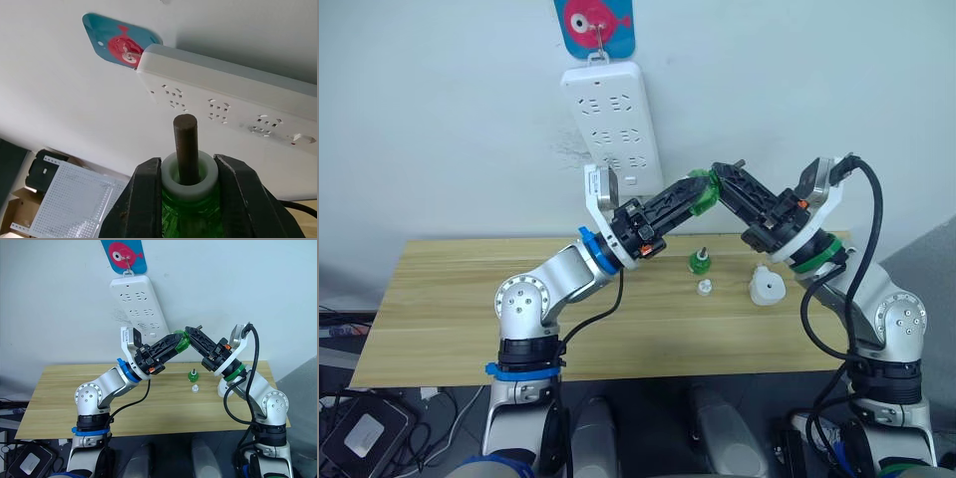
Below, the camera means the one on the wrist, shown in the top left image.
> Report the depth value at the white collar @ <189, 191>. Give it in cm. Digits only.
8.4
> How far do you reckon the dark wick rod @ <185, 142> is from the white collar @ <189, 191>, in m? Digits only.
0.017
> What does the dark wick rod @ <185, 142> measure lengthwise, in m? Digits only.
0.025
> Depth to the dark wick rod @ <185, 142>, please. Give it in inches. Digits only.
3.2
